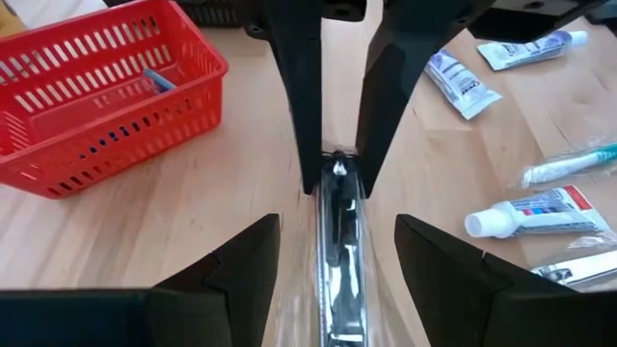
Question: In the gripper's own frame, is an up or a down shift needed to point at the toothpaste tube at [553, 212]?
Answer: Down

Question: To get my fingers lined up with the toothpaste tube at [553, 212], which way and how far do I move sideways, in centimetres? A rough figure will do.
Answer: Right 15 centimeters

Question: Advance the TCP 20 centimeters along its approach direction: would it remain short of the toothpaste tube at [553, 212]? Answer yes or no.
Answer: No

